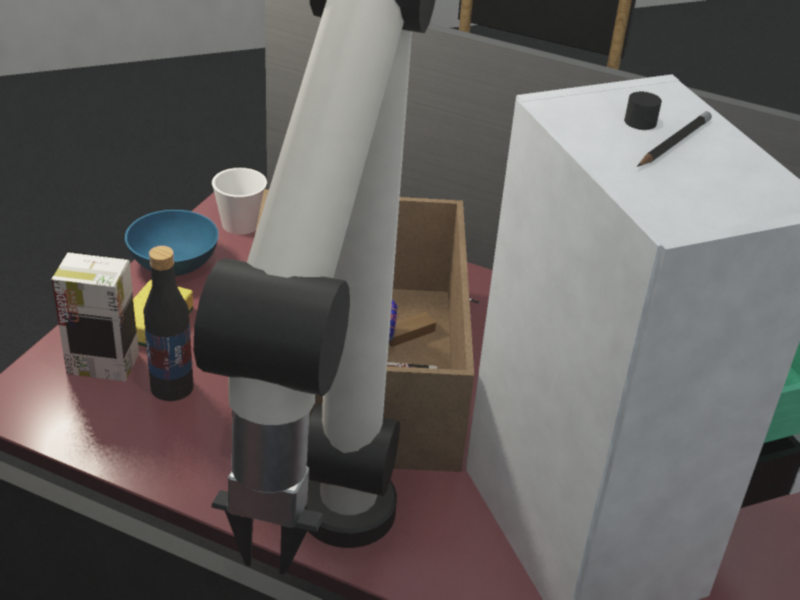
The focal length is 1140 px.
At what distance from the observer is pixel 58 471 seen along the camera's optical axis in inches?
58.58

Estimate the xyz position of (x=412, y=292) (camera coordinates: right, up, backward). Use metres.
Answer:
(0.020, 0.012, -1.805)

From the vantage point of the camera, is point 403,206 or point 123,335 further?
point 403,206

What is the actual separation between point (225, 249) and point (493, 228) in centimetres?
48.9

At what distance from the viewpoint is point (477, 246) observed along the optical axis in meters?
2.082

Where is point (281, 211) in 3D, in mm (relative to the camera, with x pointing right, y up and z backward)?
(-94, 70, -901)

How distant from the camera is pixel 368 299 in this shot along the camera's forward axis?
1.193 meters

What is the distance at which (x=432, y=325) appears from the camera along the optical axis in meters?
1.719

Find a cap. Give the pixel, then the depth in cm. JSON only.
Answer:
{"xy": [642, 110], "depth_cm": 112.7}

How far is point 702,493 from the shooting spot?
122.4 cm

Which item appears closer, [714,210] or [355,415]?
[714,210]

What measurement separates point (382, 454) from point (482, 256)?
0.833 meters

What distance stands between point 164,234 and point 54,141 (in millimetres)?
1786

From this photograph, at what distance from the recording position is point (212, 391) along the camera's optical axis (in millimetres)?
1598

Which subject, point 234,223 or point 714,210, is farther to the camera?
point 234,223

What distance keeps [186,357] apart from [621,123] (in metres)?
0.700

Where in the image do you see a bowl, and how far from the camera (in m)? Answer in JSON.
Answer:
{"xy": [175, 235], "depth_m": 1.864}

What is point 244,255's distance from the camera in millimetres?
1863

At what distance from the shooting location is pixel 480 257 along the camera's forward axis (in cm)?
209.3
